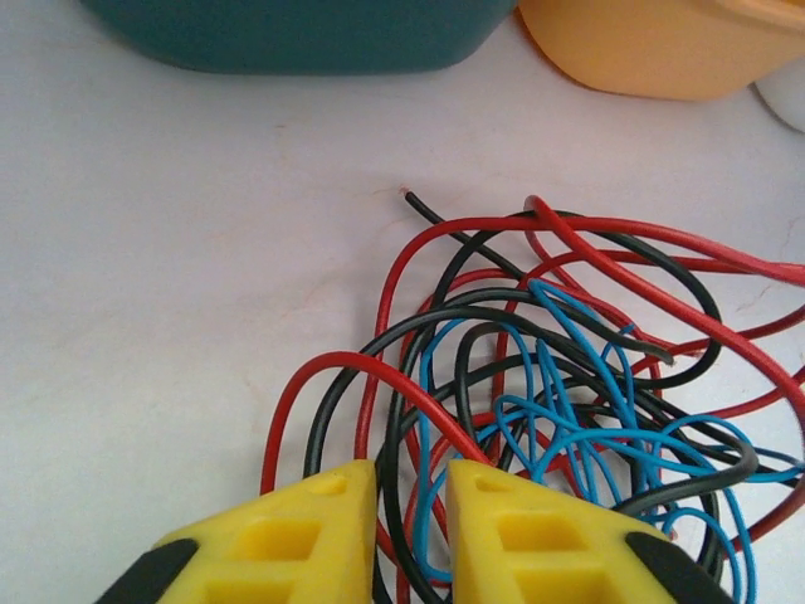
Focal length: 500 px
whats the distance gripper tips -> the teal bin located at (302, 32)
Tell me briefly.
About 0.116 m straight-line.
